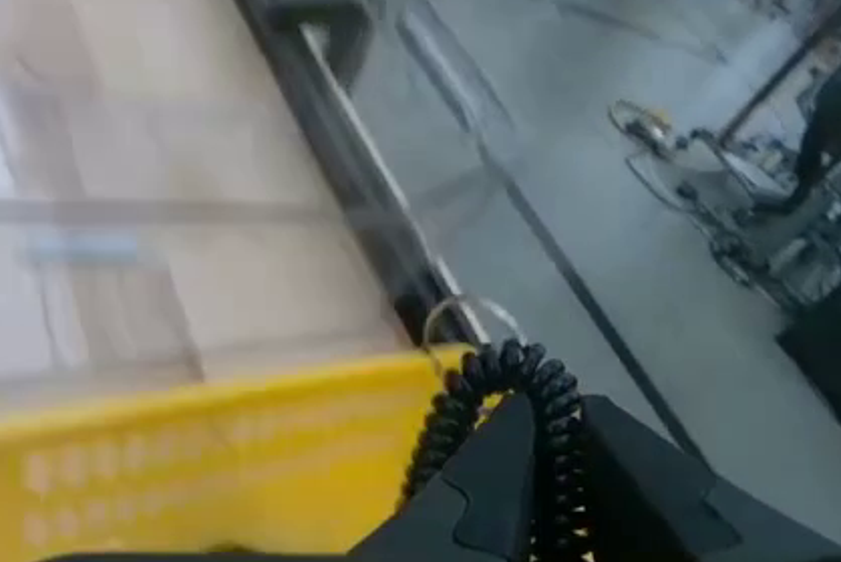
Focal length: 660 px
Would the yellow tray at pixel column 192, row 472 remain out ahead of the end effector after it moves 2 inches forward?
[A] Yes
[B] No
A
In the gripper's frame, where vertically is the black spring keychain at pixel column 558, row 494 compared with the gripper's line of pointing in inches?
down 0.2 inches
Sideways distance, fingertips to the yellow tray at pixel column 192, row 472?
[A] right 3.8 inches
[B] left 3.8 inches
B
